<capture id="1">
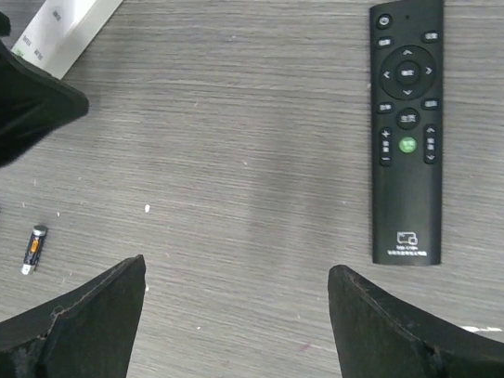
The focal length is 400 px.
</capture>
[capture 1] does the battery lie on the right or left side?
Left
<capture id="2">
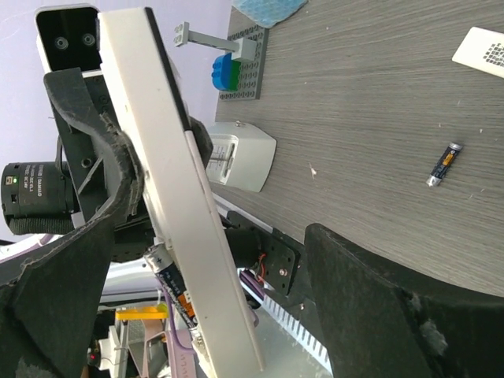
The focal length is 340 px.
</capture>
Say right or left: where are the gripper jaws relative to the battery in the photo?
Left
